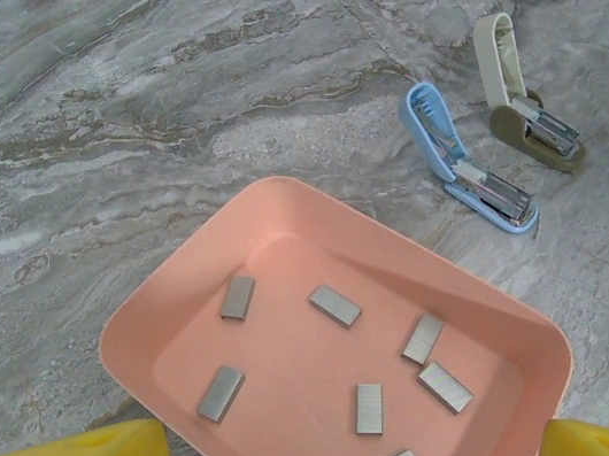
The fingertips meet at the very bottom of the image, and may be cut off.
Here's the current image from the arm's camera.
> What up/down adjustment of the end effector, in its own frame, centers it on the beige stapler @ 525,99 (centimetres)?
up 4.9
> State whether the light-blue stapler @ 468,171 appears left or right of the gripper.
right
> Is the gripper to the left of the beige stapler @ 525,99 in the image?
yes
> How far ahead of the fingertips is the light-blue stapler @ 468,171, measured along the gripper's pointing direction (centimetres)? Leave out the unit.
21.4
